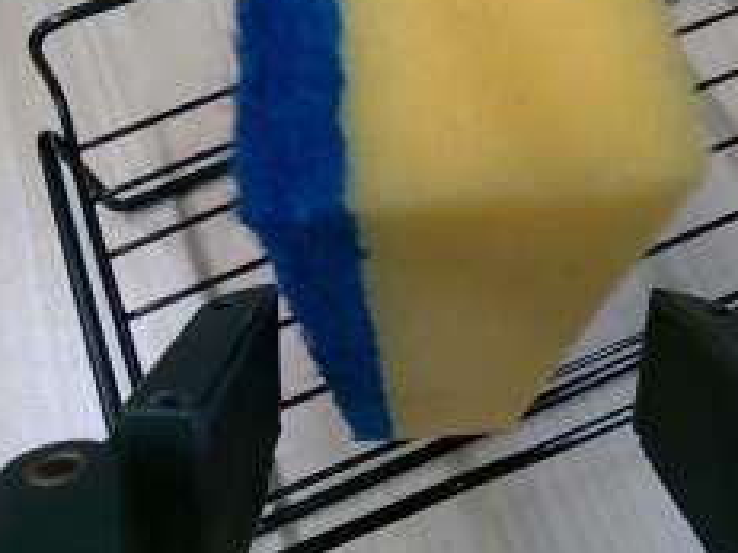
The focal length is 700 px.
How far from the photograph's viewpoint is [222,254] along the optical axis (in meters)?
0.212

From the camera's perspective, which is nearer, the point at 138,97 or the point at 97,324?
the point at 97,324

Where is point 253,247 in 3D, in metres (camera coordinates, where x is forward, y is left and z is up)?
(0.212, 0.035, 0.009)

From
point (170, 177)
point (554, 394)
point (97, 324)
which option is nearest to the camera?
point (97, 324)

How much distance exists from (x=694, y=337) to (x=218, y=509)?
2.38 inches

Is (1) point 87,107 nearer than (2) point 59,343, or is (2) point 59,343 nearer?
(2) point 59,343

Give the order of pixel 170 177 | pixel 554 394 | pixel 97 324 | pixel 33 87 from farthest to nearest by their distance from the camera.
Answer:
pixel 33 87, pixel 170 177, pixel 554 394, pixel 97 324

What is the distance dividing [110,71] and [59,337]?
98 mm

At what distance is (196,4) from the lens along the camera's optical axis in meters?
0.255

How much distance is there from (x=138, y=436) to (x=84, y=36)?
0.226 meters

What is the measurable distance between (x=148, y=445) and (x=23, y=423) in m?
0.152

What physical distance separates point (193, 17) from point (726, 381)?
0.748ft

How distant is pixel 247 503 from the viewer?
0.276 feet

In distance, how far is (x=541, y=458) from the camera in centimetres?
13.4

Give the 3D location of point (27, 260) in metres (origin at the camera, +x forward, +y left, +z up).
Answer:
(0.219, 0.106, 0.005)

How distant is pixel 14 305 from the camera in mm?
214

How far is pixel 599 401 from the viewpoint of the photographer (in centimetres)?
18.4

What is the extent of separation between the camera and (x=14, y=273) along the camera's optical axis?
0.218 metres

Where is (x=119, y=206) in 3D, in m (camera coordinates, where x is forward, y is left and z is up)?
(0.219, 0.078, 0.022)

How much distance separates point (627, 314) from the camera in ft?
0.633

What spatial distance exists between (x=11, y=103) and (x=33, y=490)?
22.0 centimetres

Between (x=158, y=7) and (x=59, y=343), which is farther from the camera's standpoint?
(x=158, y=7)

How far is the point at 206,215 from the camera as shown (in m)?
0.216
